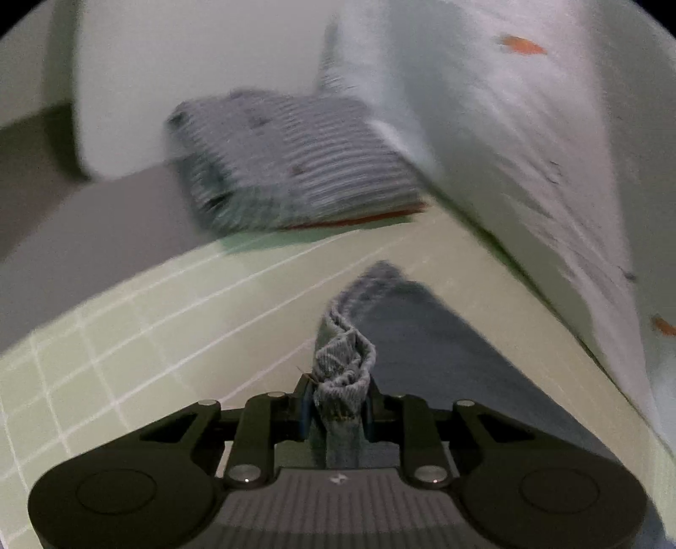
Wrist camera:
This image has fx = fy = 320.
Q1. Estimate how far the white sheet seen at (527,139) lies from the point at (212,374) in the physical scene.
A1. About 44.2 cm

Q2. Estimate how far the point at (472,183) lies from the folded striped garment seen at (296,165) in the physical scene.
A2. About 25.8 cm

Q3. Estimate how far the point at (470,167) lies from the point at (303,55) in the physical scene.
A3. About 31.1 cm

